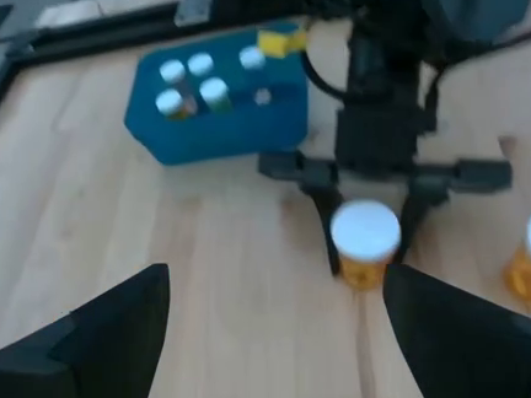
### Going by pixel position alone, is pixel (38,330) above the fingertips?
No.

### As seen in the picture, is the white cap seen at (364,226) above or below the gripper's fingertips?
The white cap seen at (364,226) appears above the gripper's fingertips in the picture.

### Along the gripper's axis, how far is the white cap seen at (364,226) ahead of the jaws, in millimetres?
Close to 157 mm.

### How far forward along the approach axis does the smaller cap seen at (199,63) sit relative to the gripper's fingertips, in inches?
14.0 in in the pointing direction.

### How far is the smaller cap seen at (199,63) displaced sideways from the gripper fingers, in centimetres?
Looks like 5.8 cm left.

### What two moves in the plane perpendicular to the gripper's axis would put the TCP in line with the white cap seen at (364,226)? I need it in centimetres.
Go 7.2 cm right and 4.6 cm down.

